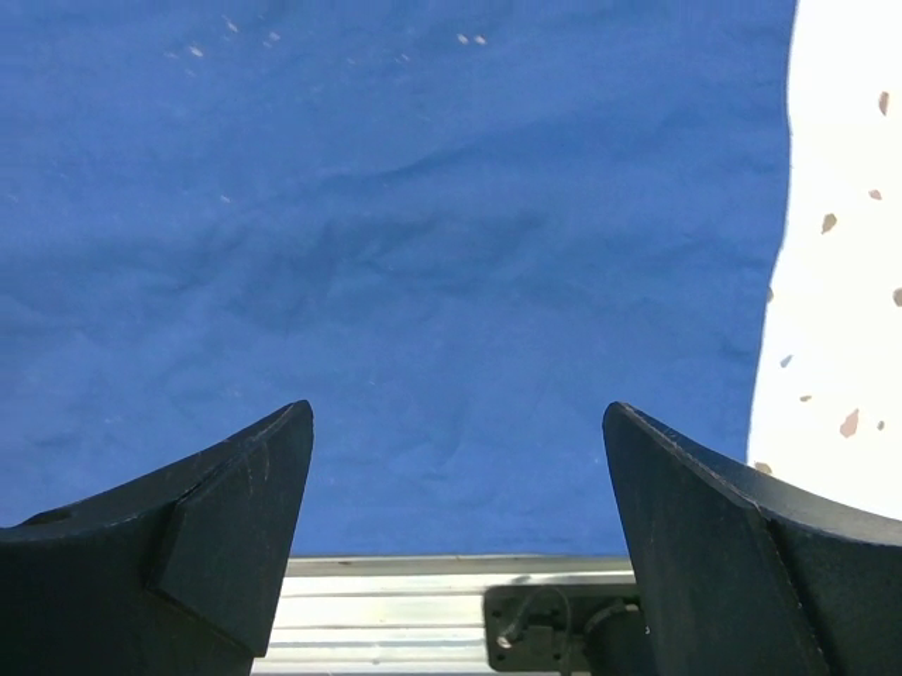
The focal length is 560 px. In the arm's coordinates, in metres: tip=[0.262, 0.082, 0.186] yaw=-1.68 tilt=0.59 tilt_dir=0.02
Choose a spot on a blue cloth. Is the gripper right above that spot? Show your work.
Blue cloth: pixel (461, 226)
Spot straight below the gripper: (485, 293)
Error right in the image ≈ -0.013 m
Error up in the image ≈ 0.038 m
Image right, in the arm's axes = (cos(yaw), sin(yaw)) = (cos(-1.68), sin(-1.68)) = (-0.109, -0.994)
Image up, in the arm's axes = (-sin(yaw), cos(yaw)) = (0.994, -0.109)
Move = error right × image right + error up × image up = -0.013 × (-0.109, -0.994) + 0.038 × (0.994, -0.109) = (0.039, 0.009) m
New position = tip + move = (0.262, 0.082) + (0.039, 0.009) = (0.301, 0.091) m
Length of the move = √(0.039² + 0.009²) = 0.040 m
Lined up (within 0.02 m)? 0.040 ≥ 0.02, so no
